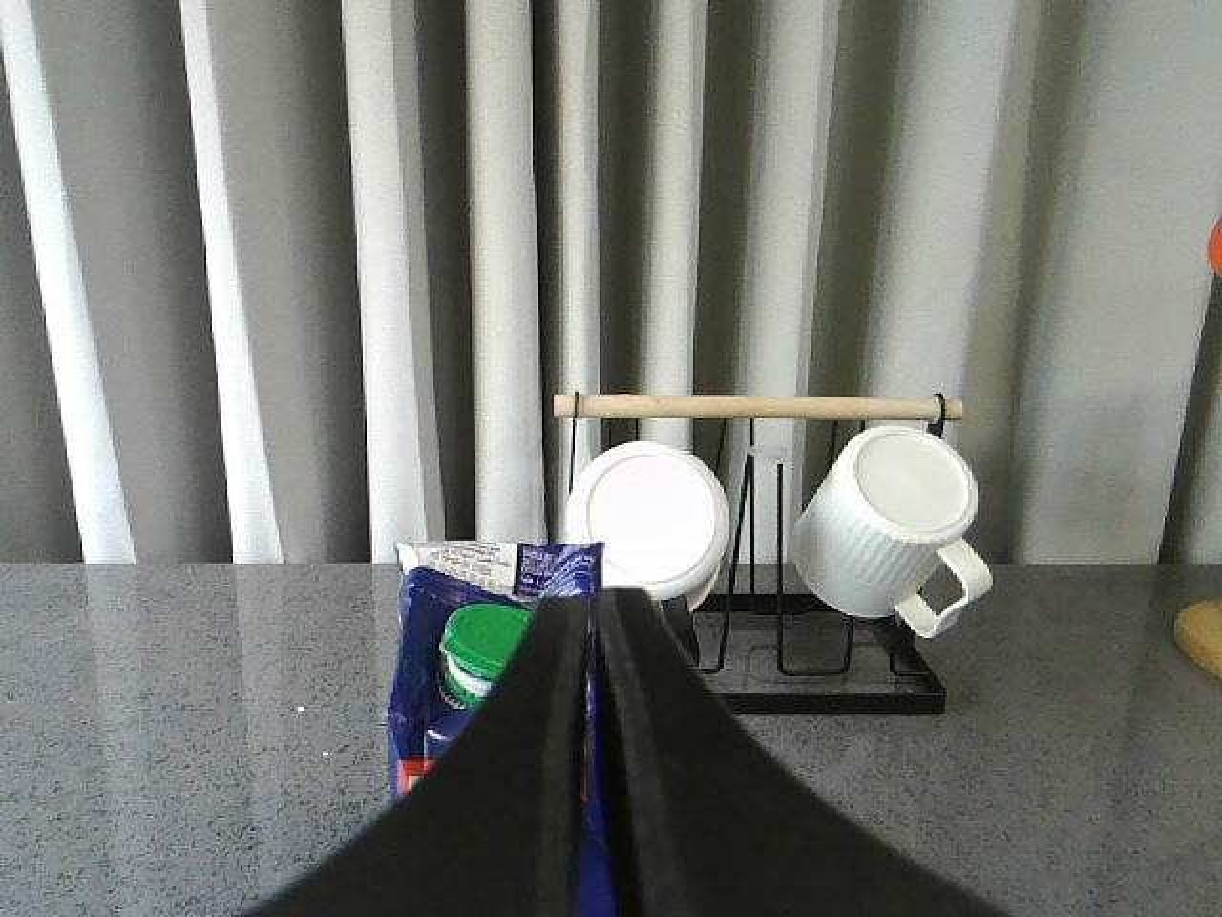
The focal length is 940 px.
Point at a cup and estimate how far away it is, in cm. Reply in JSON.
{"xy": [888, 516], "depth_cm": 49.2}
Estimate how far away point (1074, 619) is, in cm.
67.6
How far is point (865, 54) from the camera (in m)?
0.666
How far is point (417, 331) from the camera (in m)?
0.669
